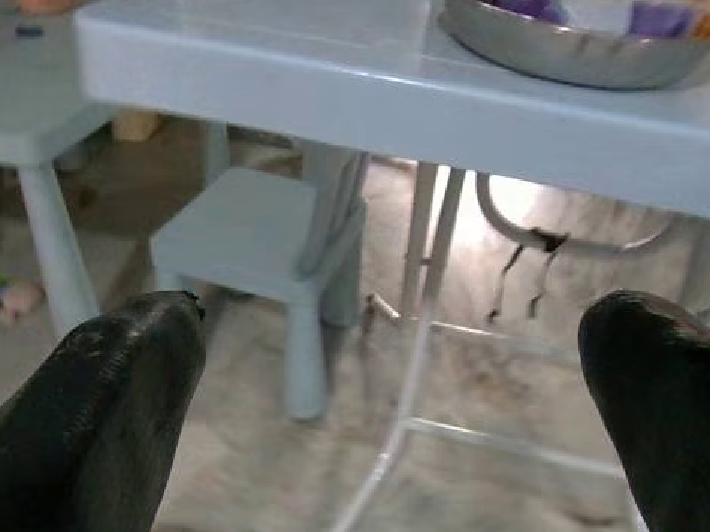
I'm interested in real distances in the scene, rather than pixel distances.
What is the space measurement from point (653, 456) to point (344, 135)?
266 mm

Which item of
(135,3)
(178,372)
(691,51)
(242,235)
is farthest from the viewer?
(242,235)

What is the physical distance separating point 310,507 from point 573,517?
0.398 metres

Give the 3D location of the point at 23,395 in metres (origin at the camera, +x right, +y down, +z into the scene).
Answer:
(-0.036, 0.014, 0.065)

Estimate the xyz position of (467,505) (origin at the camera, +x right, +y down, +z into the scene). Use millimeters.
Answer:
(170, 363, 915)

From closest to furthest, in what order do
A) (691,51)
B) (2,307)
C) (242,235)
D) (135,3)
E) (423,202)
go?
(691,51), (135,3), (423,202), (242,235), (2,307)

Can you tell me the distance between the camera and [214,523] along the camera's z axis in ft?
2.844

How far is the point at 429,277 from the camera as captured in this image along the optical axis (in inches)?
32.19

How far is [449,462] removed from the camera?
96.9 centimetres

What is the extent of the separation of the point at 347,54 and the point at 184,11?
11.0cm

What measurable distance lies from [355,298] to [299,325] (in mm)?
270

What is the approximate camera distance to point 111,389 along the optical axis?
67mm

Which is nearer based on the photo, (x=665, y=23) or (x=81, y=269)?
(x=665, y=23)

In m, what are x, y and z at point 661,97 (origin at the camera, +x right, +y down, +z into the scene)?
(0.156, -0.086, 0.314)

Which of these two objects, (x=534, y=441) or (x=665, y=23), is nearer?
(x=665, y=23)

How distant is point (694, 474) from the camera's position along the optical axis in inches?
2.78

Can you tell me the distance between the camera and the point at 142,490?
7.5 centimetres

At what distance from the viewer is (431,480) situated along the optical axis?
94.2 centimetres

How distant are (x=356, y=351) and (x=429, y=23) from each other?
0.818 meters

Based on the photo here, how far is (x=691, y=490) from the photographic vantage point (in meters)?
0.071

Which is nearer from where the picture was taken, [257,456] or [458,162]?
[458,162]

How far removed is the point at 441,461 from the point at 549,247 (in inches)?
15.59

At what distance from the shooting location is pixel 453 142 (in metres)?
0.313
